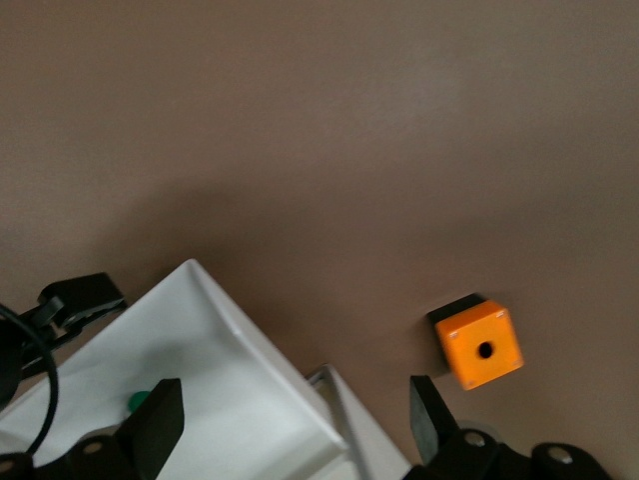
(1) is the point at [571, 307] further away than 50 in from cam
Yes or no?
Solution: No
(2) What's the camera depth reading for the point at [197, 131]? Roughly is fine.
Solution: 16 in
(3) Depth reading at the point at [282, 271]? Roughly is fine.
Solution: 18 in
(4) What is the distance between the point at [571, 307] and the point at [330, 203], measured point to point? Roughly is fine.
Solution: 14 in
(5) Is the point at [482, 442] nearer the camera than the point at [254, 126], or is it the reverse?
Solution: The point at [482, 442]
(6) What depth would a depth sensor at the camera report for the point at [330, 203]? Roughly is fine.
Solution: 18 in
